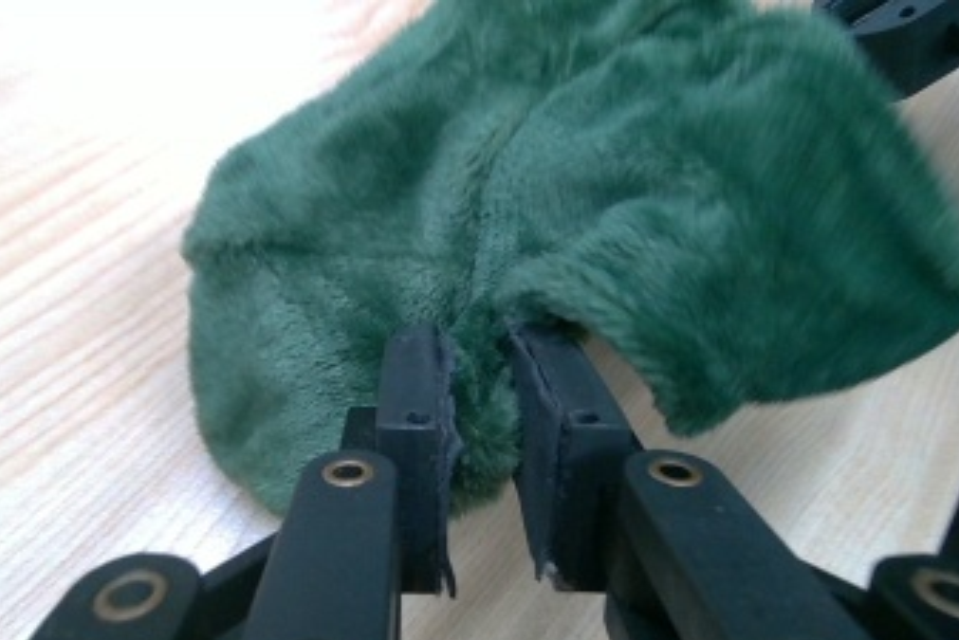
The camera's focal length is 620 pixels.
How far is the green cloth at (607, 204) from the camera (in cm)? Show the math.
Physical size ≈ 13.2 cm
Edge pixels: (192, 337), (894, 113)
Apparent size = √((894 − 192)² + (337 − 113)²) = 737 px
Distance = focal length × physical size / apparent size = 620 × 13.2 / 737 = 11.1 cm
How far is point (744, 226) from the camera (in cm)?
11.1
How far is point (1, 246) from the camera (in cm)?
18.2
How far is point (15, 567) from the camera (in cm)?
14.0
